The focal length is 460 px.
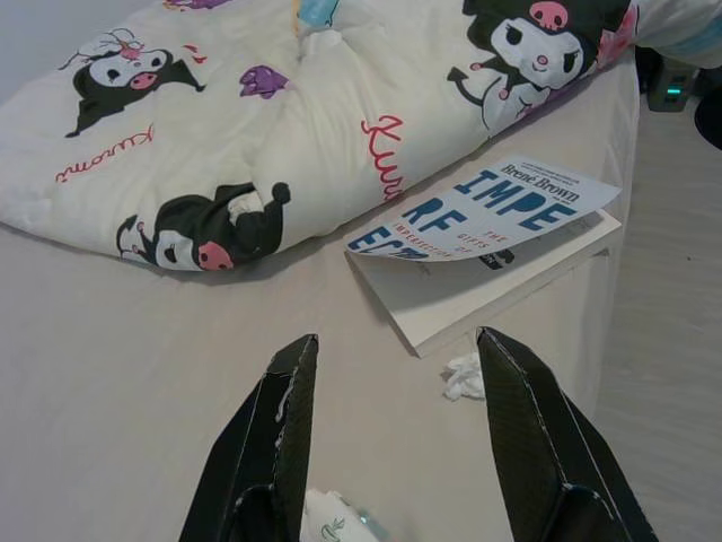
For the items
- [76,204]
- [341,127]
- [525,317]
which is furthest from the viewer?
[76,204]

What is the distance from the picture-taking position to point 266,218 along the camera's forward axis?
16.27 inches

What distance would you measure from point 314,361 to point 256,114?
48.1cm

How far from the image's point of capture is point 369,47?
0.493 metres

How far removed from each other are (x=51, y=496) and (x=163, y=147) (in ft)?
1.272

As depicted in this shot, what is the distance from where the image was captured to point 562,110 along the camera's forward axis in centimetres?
50.6

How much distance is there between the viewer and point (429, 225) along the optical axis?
41.7 cm

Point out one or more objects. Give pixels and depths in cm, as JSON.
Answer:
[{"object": "crumpled tissue", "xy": [464, 377], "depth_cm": 33.6}]

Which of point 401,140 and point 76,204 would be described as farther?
point 76,204

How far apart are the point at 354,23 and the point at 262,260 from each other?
0.294 m

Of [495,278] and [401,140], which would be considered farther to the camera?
[401,140]

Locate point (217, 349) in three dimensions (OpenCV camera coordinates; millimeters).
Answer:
(-137, 75, 439)

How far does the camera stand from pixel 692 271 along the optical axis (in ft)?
2.938

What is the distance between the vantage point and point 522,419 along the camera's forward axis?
0.084 m

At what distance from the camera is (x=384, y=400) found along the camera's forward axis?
1.171 ft

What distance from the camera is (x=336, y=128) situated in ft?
1.394

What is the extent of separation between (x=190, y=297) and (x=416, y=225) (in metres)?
0.247

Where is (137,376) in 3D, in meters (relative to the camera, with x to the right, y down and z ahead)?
(-0.216, 0.102, 0.444)
